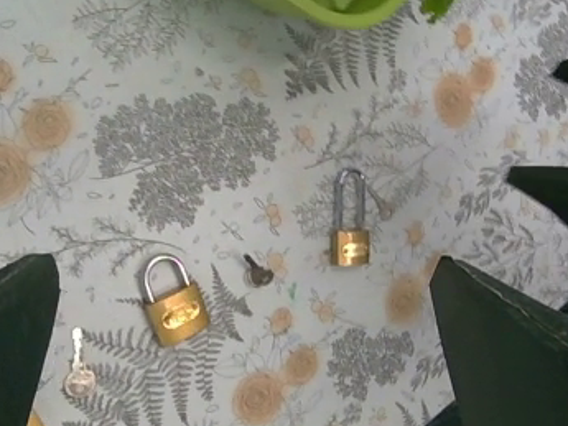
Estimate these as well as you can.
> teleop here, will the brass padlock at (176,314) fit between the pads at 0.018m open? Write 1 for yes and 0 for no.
0
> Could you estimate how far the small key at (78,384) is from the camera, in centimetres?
~39.7cm
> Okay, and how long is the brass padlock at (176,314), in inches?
~2.3in
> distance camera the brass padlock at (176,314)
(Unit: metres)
~0.415m
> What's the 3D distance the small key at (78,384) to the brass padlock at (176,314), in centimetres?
~7.3cm
